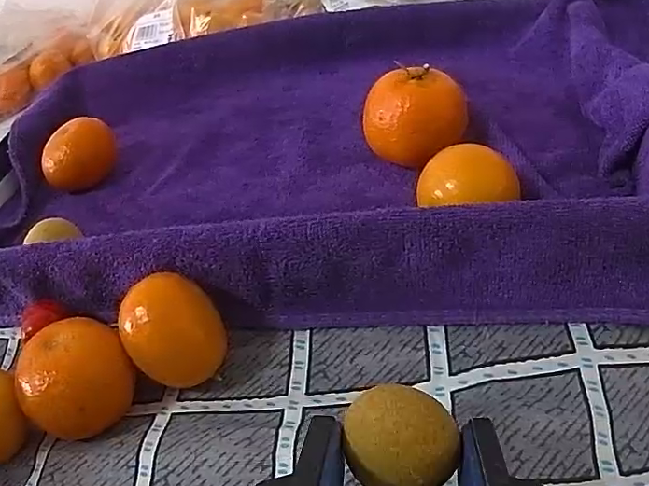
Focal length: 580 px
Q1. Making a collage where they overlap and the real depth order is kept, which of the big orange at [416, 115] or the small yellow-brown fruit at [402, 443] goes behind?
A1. the big orange

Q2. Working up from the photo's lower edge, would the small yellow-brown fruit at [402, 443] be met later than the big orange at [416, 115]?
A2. no

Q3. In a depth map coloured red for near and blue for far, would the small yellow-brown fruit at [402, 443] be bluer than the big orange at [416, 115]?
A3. no

